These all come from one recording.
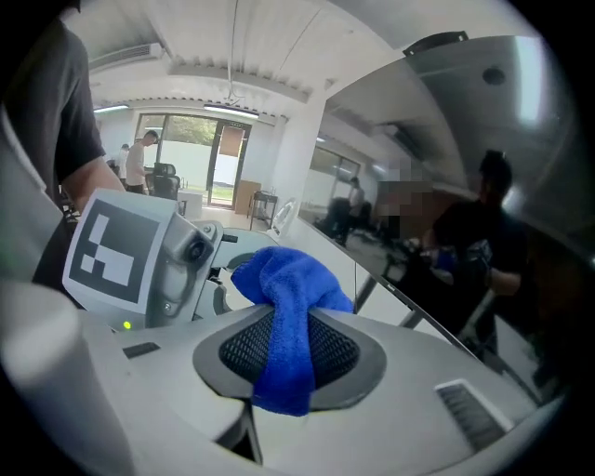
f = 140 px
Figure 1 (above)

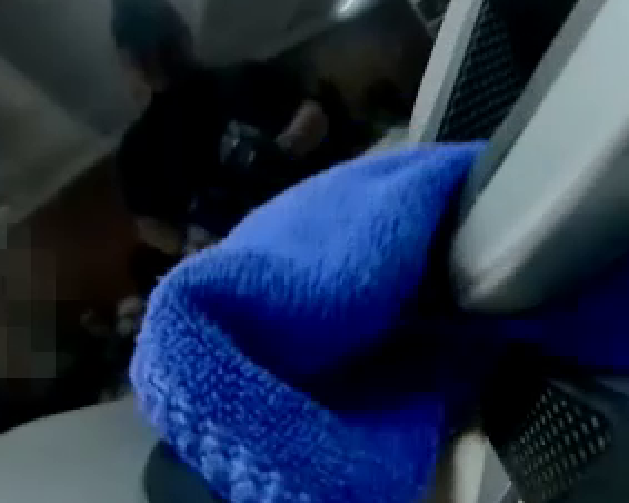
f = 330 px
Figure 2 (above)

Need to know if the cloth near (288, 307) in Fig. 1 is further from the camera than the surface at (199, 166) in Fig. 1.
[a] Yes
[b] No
b
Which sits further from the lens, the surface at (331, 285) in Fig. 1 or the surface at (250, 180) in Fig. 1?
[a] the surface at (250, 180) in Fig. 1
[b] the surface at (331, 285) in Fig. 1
a
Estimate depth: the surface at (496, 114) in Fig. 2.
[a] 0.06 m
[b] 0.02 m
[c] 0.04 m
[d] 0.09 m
d
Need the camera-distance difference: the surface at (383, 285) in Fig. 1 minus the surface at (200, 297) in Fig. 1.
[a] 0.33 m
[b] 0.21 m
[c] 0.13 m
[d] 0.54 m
b
